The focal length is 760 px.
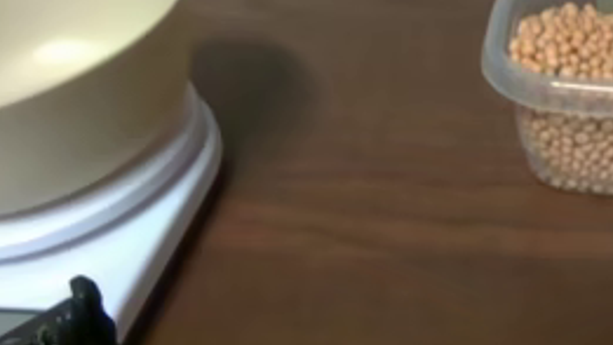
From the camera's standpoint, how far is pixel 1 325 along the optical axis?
33.3cm

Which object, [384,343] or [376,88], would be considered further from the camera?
[376,88]

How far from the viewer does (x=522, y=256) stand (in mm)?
322

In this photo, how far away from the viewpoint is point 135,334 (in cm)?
34.2

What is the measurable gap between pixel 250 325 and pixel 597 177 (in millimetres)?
160

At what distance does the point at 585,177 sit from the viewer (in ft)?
1.072

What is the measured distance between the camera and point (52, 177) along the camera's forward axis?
32.9cm

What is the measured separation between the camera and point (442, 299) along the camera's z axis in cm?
31.6

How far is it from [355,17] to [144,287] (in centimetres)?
25.4

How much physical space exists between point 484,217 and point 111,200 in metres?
0.162

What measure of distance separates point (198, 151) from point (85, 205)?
0.197 ft

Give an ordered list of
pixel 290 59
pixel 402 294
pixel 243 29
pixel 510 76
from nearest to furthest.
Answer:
pixel 510 76 < pixel 402 294 < pixel 290 59 < pixel 243 29

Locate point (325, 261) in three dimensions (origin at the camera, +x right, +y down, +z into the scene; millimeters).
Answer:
(10, 39, 348)

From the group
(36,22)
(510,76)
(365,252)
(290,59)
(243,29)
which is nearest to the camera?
(510,76)

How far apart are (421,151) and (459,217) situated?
54 mm

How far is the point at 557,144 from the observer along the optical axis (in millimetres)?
317

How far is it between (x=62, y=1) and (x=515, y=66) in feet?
0.818

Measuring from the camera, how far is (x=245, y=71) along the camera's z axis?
49.0 cm

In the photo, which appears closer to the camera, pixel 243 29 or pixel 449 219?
pixel 449 219

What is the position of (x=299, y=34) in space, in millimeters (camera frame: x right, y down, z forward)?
(-4, -92, 515)

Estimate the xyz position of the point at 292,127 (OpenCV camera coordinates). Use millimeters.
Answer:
(-6, -25, 432)

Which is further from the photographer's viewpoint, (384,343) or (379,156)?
(379,156)

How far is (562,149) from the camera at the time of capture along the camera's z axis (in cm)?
31.9
